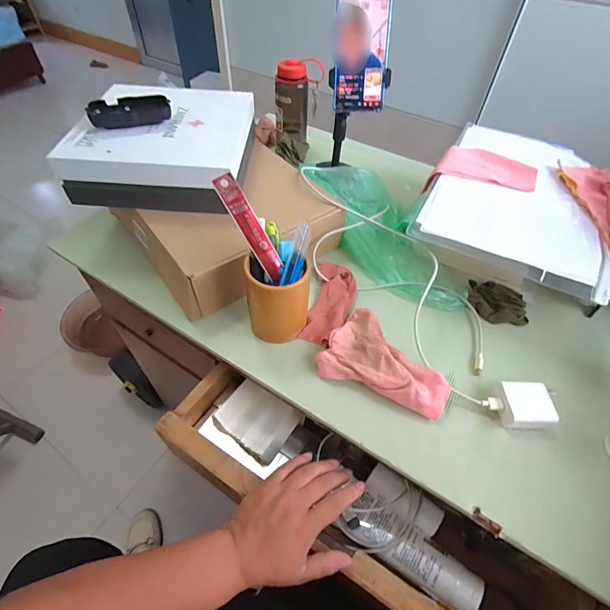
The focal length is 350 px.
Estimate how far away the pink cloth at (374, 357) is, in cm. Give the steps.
Opposite edges: (316, 355), (446, 406)
True span ≈ 17.2 cm
Apparent span = √((446 - 316)² + (406 - 355)²) = 140 px
Distance = focal length · true span / apparent span = 350 · 17.2 / 140 = 43.0 cm
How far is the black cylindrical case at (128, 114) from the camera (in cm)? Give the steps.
Opposite edges: (87, 116), (170, 108)
True span ≈ 12.3 cm
Apparent span = √((170 - 87)² + (116 - 108)²) = 83 px
Distance = focal length · true span / apparent span = 350 · 12.3 / 83 = 51.9 cm
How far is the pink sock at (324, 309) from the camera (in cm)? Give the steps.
Opposite edges: (341, 266), (318, 344)
True span ≈ 11.9 cm
Apparent span = √((341 - 318)² + (344 - 266)²) = 81 px
Distance = focal length · true span / apparent span = 350 · 11.9 / 81 = 51.4 cm
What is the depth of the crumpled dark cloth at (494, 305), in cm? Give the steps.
Opposite edges: (468, 301), (525, 301)
True span ≈ 8.3 cm
Apparent span = 525 - 468 = 57 px
Distance = focal length · true span / apparent span = 350 · 8.3 / 57 = 51.0 cm
